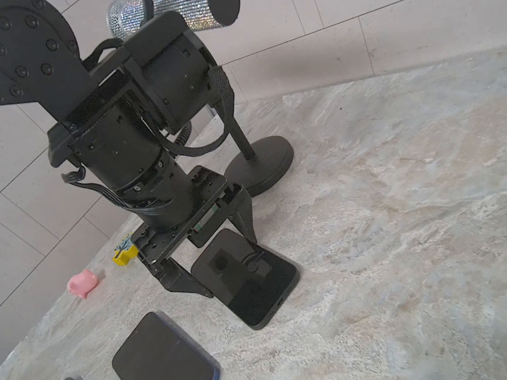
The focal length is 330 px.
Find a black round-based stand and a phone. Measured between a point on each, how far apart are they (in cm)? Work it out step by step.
Black round-based stand: at (257, 173), depth: about 46.7 cm
Phone: at (247, 276), depth: about 36.4 cm
Gap in the image plane: about 12.2 cm
Depth gap = 46.7 - 36.4 = 10.3 cm
Straight-line distance = sqrt(gap in the image plane^2 + depth gap^2) = sqrt(12.2^2 + 10.3^2) = 16.0 cm
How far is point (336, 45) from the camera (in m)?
0.519
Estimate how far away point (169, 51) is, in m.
0.247
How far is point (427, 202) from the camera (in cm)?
30.8
